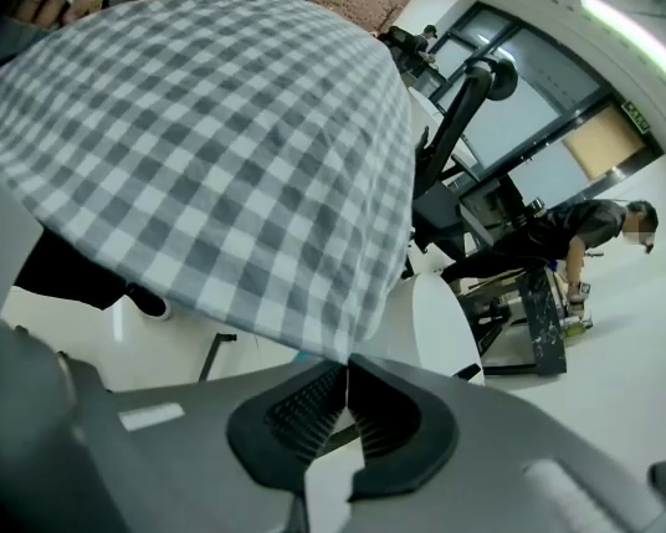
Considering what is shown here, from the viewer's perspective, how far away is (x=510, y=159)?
1534 millimetres

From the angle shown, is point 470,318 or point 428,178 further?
point 470,318

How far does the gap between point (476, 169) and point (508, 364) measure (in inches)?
96.47

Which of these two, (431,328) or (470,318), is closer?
(431,328)

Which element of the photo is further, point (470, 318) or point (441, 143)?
point (470, 318)

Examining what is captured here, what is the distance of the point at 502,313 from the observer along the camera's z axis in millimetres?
804

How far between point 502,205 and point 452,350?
7.942 ft

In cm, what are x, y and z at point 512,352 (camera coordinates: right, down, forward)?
(105.7, 52.5, 78.7)

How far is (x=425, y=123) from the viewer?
1748 millimetres

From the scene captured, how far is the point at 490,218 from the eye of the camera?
2028mm

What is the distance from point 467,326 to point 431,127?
219.0 cm

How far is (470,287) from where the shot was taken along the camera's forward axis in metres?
1.643

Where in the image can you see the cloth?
[224, 162]

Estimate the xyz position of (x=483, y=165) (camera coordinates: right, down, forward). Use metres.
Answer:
(1.970, -1.332, 1.853)

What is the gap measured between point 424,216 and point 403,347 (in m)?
0.534

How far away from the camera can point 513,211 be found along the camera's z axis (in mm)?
1715

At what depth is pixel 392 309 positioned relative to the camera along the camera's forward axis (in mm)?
689

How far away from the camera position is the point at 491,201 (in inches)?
77.33
